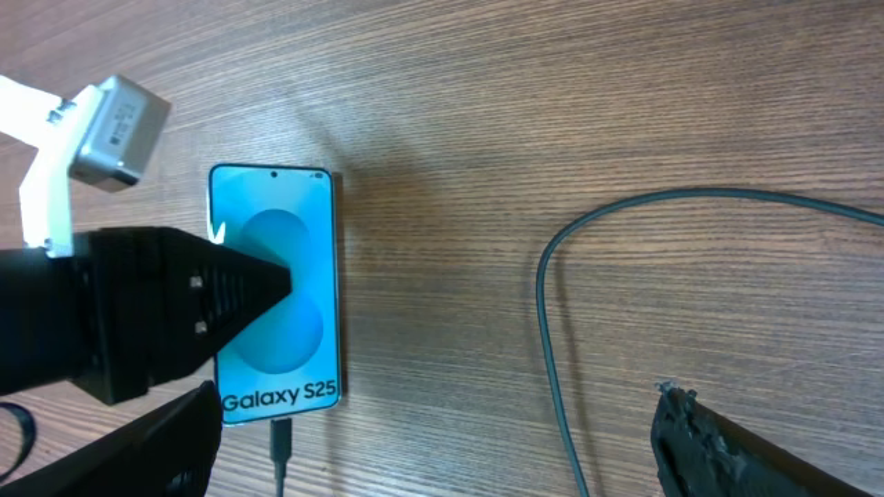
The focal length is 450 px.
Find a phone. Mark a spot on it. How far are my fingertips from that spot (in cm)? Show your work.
Where the fingertips would meet: at (436, 412), depth ~ 9.5 cm
Phone: at (271, 200), depth ~ 24.9 cm
Ahead = object depth - fingertip depth = 24.9 - 9.5 = 15.4 cm
Right of the fingertips ~ -9.2 cm
Down from the fingertips ~ -6.1 cm
Distance = sqrt(ahead**2 + right**2 + down**2) = sqrt(15.4**2 + (-9.2)**2 + (-6.1)**2) = 18.9 cm
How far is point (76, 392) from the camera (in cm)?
37.7
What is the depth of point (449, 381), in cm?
24.8
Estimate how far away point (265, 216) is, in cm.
24.7
